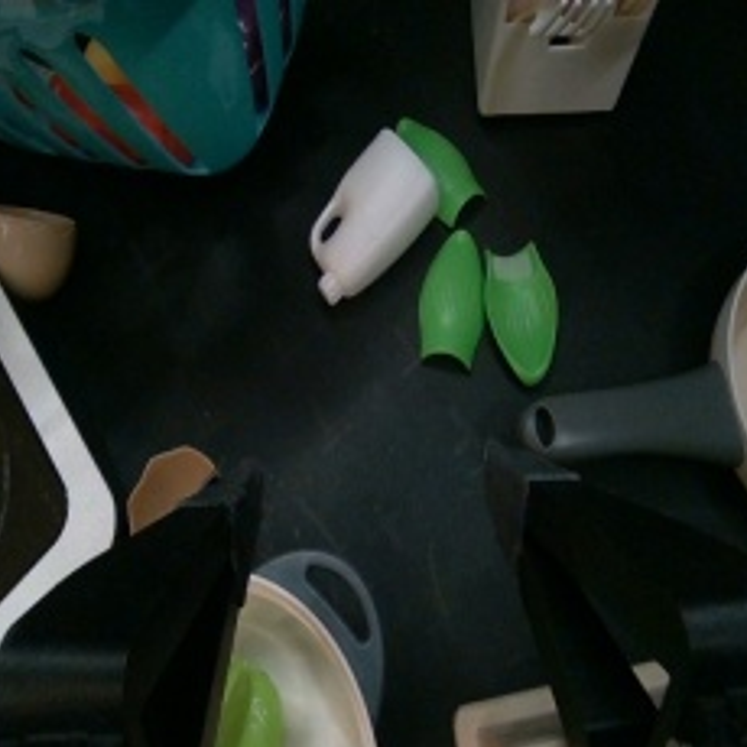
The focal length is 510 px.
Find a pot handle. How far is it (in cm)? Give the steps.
Location: (693, 414)
Endpoints: (531, 407), (735, 414)
Apparent size = √((735 - 531)² + (414 - 407)²) = 204 px
Actual size ≈ 8.5 cm
Distance from the camera = focal length × actual size / apparent size = 510 × 8.5 / 204 = 21.2 cm
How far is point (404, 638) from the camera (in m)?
0.218
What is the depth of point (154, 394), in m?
0.257
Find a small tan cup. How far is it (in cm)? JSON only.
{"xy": [30, 251], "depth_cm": 25.0}
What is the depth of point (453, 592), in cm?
22.2
